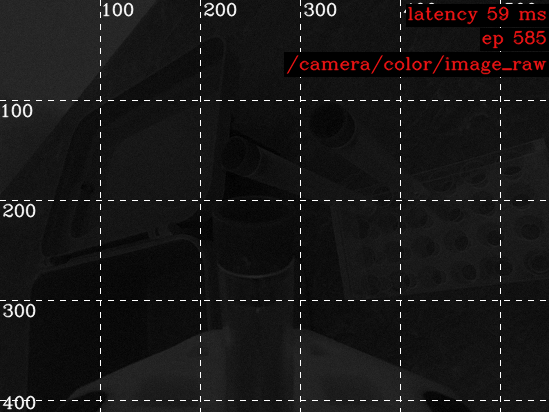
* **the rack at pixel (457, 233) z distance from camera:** 25.7 cm.
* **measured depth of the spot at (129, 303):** 40.8 cm.
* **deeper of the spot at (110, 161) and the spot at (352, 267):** The spot at (110, 161).
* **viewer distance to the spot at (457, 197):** 26.1 cm.
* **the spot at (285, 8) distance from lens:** 37.4 cm.
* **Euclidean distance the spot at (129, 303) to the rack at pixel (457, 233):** 32.6 cm.
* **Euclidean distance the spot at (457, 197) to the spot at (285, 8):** 24.5 cm.
